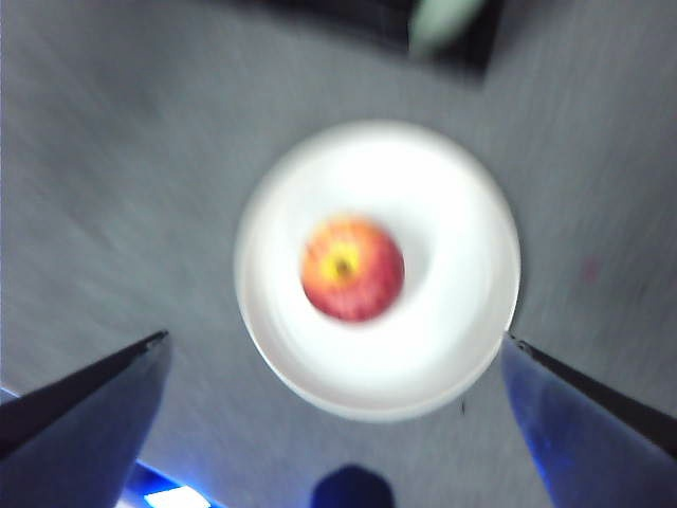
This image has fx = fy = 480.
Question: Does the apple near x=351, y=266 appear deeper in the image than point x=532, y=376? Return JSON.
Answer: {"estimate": true}

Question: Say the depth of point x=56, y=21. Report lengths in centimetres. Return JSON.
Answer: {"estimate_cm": 45.7}

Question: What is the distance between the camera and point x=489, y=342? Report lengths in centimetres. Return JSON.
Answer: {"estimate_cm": 33.3}

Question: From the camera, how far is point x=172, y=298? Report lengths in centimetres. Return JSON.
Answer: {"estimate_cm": 38.0}

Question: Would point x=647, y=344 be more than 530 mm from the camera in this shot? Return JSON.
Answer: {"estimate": false}

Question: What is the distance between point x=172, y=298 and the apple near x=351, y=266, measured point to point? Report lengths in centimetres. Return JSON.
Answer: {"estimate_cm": 16.1}

